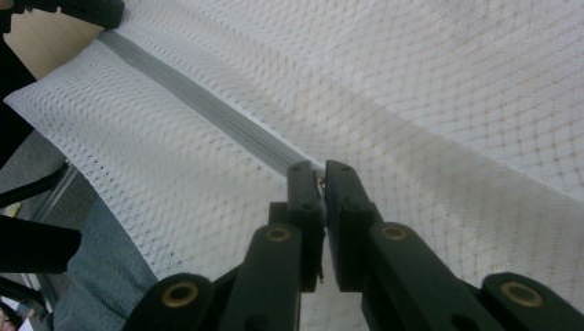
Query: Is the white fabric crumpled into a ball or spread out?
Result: spread out
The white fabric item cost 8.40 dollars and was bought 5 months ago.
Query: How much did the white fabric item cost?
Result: The white fabric item cost 8.40 dollars.
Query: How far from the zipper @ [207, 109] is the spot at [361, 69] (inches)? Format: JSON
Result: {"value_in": 3.8}
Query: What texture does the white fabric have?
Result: mesh with small holes
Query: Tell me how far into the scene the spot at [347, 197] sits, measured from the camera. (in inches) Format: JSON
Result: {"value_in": 3.2}
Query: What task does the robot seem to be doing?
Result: working a zipper
